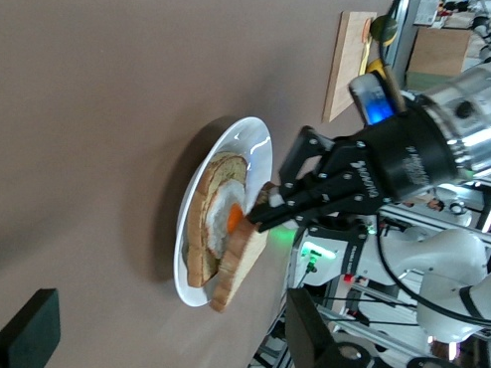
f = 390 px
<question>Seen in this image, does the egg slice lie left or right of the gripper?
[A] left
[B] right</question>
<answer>[B] right</answer>
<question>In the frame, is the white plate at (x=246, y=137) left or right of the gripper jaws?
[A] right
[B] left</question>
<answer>[A] right</answer>
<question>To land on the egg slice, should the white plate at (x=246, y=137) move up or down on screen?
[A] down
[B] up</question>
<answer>[A] down</answer>
